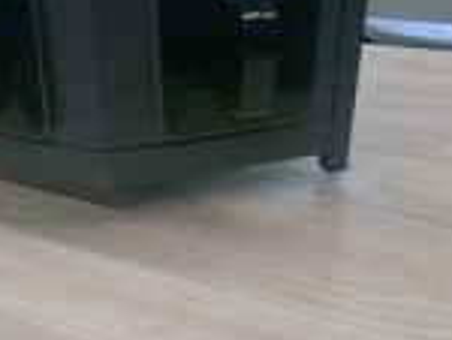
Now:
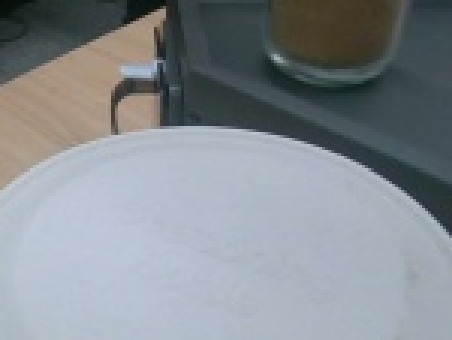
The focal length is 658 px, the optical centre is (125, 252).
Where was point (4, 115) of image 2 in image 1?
out of view
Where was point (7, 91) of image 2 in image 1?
out of view
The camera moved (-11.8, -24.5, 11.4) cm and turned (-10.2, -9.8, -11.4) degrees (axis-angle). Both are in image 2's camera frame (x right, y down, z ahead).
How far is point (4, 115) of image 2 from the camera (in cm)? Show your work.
In image 1: out of view, so can't triangulate
Depth by eye ≈ 52.4 cm
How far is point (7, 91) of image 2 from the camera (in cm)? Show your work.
In image 1: out of view, so can't triangulate
Depth by eye ≈ 55.2 cm
